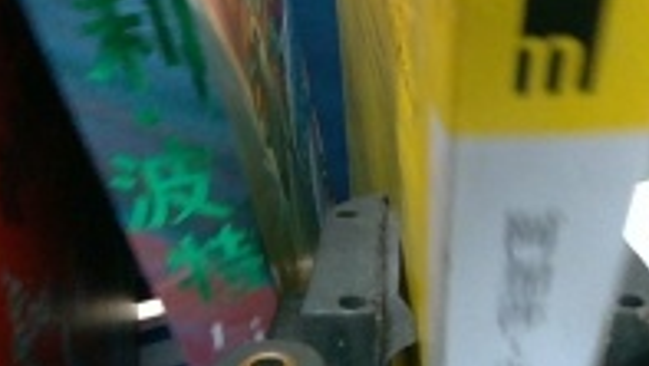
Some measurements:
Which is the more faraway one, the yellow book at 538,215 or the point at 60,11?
The point at 60,11.
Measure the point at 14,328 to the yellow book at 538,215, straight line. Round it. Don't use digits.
Ten centimetres.
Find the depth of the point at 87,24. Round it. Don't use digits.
Seven centimetres.
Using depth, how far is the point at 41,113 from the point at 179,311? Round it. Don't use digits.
Eight centimetres.
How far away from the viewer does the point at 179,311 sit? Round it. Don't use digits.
Ten centimetres.
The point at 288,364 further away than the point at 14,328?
No.
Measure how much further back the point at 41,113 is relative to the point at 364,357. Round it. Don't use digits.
Eight centimetres.
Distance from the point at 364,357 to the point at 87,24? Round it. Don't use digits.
Four centimetres.
